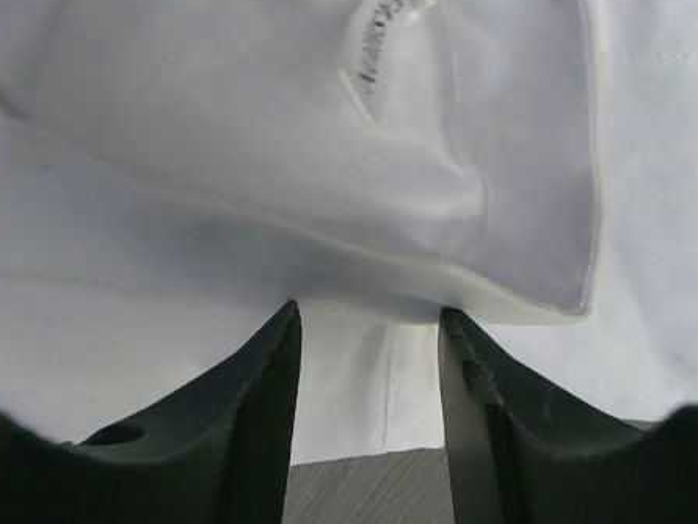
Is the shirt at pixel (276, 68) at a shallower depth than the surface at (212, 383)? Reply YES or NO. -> NO
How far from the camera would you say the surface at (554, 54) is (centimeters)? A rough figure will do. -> It's 13 centimeters away.
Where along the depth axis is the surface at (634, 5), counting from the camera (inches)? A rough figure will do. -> That's 5 inches.
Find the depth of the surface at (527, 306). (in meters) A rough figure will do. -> 0.16 meters, roughly.
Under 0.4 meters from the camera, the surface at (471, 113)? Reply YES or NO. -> YES
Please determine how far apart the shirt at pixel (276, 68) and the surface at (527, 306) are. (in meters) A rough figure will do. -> 0.09 meters or so.
